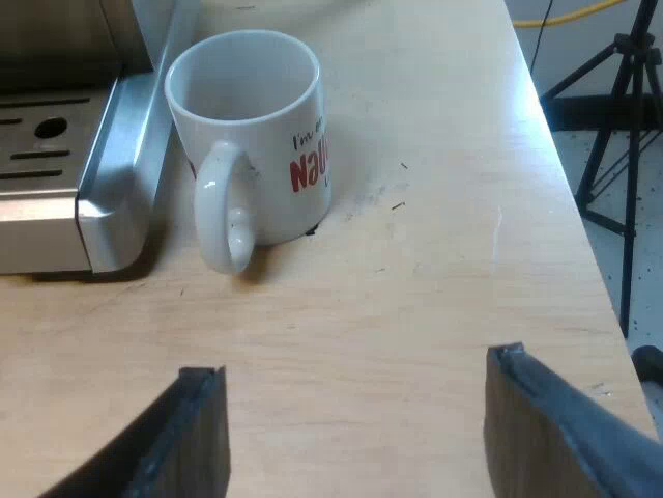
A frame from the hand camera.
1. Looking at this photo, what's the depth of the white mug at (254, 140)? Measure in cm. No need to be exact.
32 centimetres
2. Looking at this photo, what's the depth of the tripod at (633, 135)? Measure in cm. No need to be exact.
116 centimetres
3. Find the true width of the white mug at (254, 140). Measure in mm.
76 millimetres
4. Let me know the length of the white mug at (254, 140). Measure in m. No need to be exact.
0.12 metres
